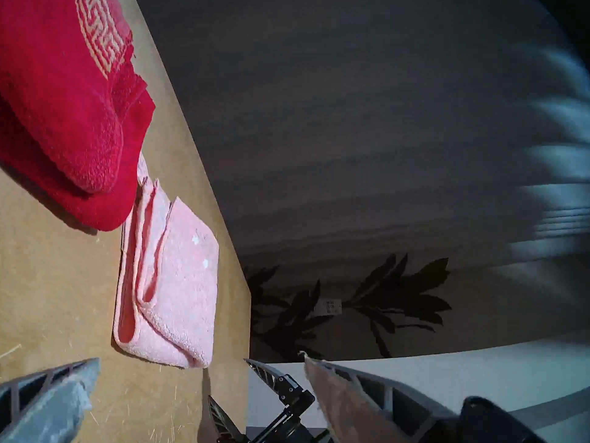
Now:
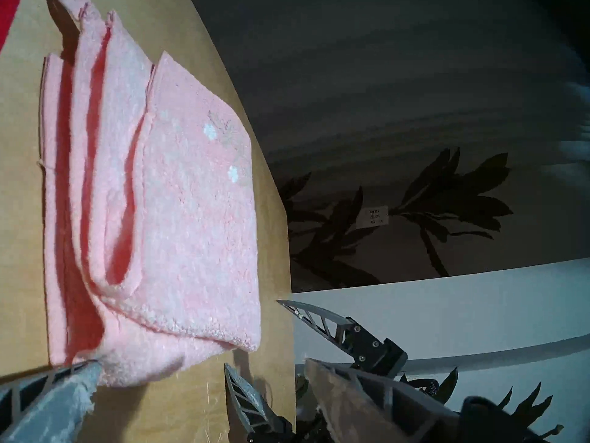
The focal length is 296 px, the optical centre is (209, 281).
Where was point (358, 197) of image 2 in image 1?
[316, 289]
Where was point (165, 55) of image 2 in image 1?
[177, 199]
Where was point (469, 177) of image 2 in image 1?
[413, 278]
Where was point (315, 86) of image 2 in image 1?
[286, 199]
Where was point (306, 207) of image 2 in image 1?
[273, 294]
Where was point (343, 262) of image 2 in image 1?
[302, 344]
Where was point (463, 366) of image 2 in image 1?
out of view
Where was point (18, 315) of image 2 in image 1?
[106, 309]
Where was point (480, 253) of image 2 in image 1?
[424, 344]
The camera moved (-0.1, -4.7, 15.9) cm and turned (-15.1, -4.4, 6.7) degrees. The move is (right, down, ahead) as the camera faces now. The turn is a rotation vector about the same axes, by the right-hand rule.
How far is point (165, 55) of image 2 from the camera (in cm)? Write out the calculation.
Match in image 1: (177, 199)
Lens distortion: too large to triangulate
Depth ≈ 18.2 cm
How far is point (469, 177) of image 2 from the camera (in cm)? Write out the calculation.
Match in image 1: (413, 278)
Lens distortion: too large to triangulate
Depth ≈ 93.6 cm
